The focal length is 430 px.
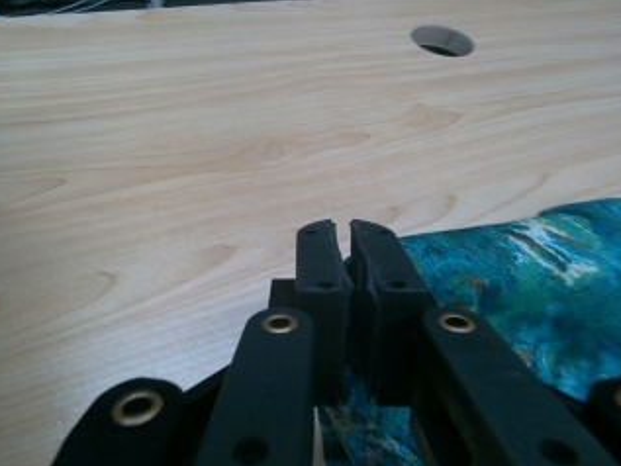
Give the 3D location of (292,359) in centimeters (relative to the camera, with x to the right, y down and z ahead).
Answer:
(-0.3, 1.9, 6.4)

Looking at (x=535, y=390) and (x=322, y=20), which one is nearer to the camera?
(x=535, y=390)

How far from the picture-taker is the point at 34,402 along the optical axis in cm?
13.8

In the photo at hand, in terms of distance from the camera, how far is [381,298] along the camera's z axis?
0.079 meters

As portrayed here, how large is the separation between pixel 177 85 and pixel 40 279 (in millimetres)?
145

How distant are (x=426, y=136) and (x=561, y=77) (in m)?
0.144

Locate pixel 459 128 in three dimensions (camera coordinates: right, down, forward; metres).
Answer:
(0.091, -0.064, 0.262)

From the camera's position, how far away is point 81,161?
8.22 inches

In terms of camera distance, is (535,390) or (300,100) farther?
(300,100)

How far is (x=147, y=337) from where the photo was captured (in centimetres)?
15.7

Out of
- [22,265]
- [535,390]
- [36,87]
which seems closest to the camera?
[535,390]

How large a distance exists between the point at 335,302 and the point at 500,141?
21.9 cm

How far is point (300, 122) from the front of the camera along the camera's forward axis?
0.247 meters

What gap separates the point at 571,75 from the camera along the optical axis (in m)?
0.320

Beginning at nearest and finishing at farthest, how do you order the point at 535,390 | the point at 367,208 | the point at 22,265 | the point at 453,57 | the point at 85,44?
the point at 535,390 → the point at 22,265 → the point at 367,208 → the point at 85,44 → the point at 453,57

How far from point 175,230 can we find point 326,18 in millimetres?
232

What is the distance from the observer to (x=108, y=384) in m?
0.145

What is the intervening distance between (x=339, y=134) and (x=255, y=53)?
97mm

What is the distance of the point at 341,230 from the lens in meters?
0.201

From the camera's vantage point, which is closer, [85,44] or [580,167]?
[580,167]

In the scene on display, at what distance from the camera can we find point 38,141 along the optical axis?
0.701ft

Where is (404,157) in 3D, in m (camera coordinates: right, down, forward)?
(0.052, -0.042, 0.238)

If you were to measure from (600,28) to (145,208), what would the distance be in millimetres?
417
